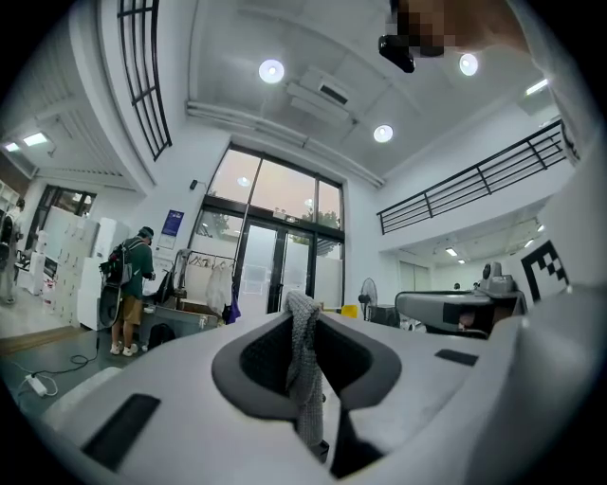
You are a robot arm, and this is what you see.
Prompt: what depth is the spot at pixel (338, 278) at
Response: 345.9cm

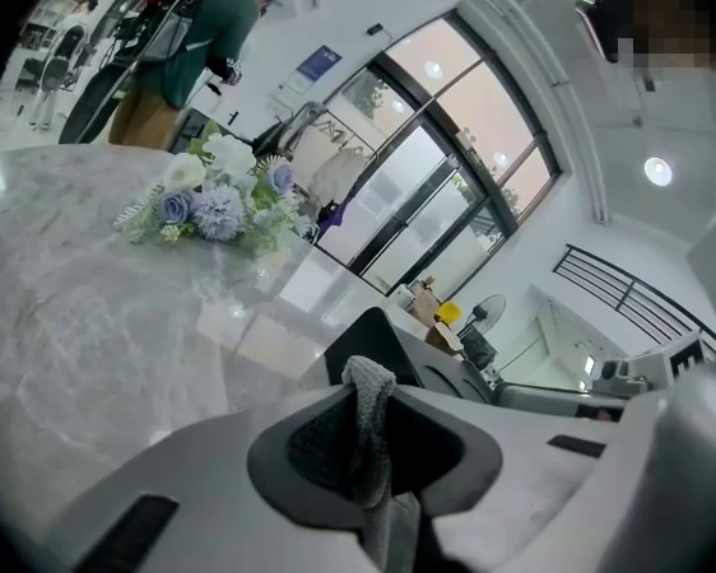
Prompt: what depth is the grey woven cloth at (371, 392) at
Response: 8.5cm

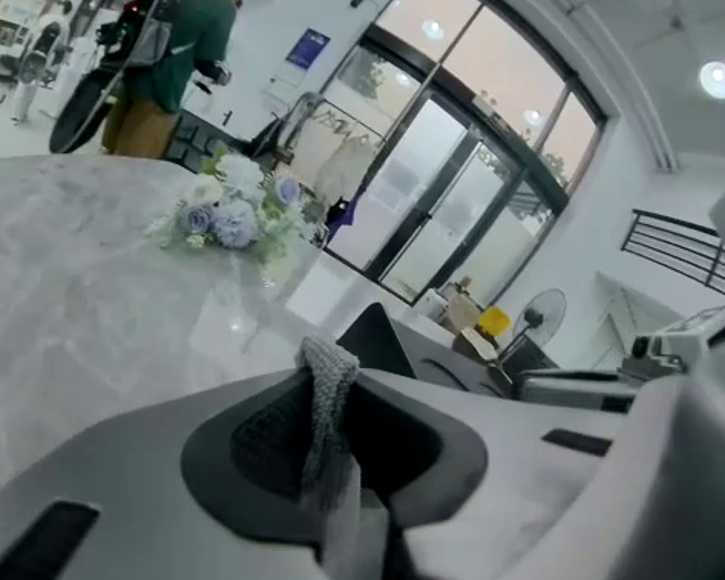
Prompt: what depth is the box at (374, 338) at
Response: 20.9cm

